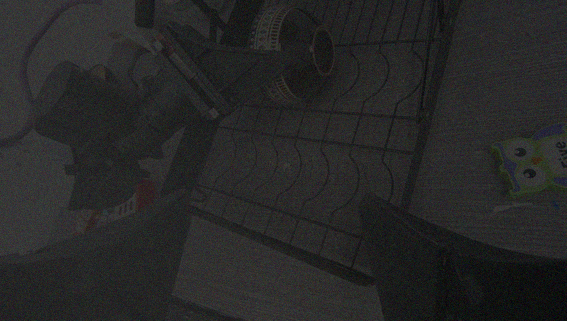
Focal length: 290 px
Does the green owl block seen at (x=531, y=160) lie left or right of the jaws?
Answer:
Right
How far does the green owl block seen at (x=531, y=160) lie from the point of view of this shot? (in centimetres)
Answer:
Around 23.3 cm
